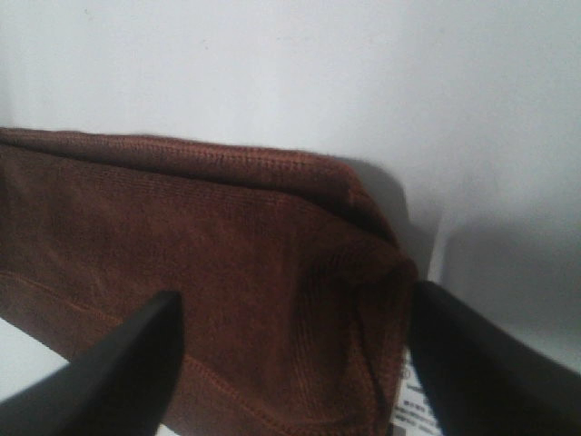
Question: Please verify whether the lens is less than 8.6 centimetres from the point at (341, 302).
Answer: No

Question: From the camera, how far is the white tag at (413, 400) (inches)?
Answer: Approximately 5.8 inches

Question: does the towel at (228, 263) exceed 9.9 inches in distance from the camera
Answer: No

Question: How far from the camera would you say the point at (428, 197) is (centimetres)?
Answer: Approximately 13.3 centimetres

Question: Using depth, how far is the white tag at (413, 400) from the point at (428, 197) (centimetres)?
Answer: Approximately 6.6 centimetres

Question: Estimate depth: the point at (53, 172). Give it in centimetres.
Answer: Approximately 22.5 centimetres

